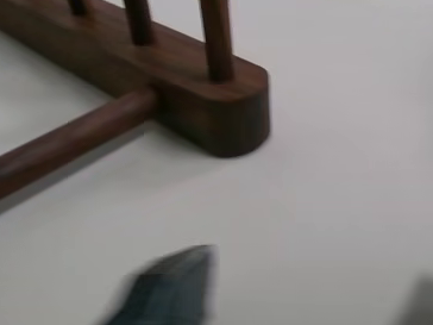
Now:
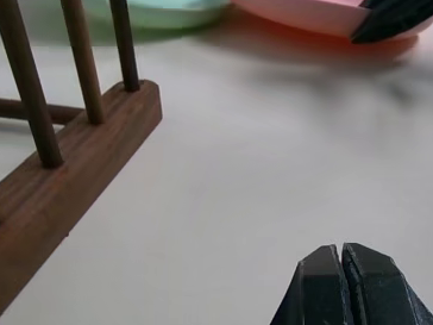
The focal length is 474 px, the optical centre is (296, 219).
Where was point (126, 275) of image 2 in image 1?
[386, 211]
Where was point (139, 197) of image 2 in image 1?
[392, 120]
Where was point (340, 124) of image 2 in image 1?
out of view
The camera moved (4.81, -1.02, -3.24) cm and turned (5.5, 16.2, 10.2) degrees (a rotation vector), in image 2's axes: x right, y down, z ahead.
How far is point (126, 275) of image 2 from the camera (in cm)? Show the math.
Match in image 1: (386, 211)
Lens distortion: small
With the camera's turn undone = (386, 211) rotated by (-5.5, -16.2, -10.2) degrees = (253, 253)
Parallax in x = 253 - 126 = 127 px
Pixels from centre = 253 - 296 = -43 px
Depth = (focal length * move right - pixels from centre * move ahead) / parallax = (474 * 4.81 - (-43) * (-3.24)) / 127 = (2279.94 - 139.32) / 127 = 2140.62 / 127 = 16.9 cm
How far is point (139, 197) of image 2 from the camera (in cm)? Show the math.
Match in image 1: (392, 120)
Lens distortion: small
With the camera's turn undone = (392, 120) rotated by (-5.5, -16.2, -10.2) degrees = (242, 164)
Parallax in x = 242 - 139 = 103 px
Pixels from centre = 242 - 296 = -54 px
Depth = (focal length * move right - pixels from centre * move ahead) / parallax = (474 * 4.81 - (-54) * (-3.24)) / 103 = (2279.94 - 174.96) / 103 = 2104.98 / 103 = 20.4 cm
